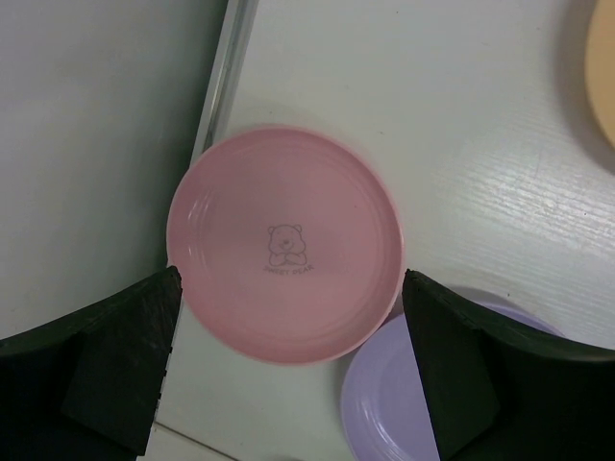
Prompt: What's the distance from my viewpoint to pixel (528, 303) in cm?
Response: 29.5 centimeters

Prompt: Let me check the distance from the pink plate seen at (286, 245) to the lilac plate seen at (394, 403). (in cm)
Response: 16.6 centimeters

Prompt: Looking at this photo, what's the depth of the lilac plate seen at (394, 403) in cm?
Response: 32.4 centimeters

